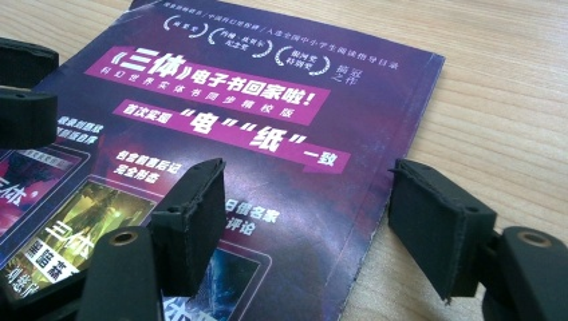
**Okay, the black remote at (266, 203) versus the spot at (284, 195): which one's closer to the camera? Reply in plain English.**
I don't see a black remote.

**Of the spot at (170, 285) and the spot at (381, 286), which has the smaller depth? Reply in plain English.**
The spot at (170, 285) is closer to the camera.

**Camera distance of the spot at (547, 203)? Reply in plain English.**
Roughly 10.3 cm from the viewpoint.

**Hey, which is nearer the camera, the book at (268, 80) or the spot at (94, 220)? Reply in plain English.**
The spot at (94, 220), I think.

